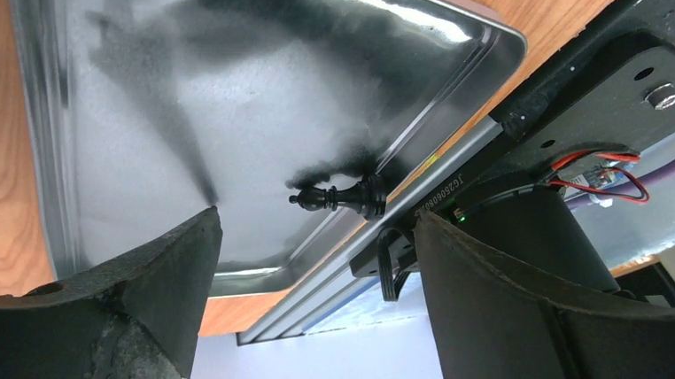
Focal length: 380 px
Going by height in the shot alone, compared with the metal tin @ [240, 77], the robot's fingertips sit lower.
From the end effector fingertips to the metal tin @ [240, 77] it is 6.6 centimeters.
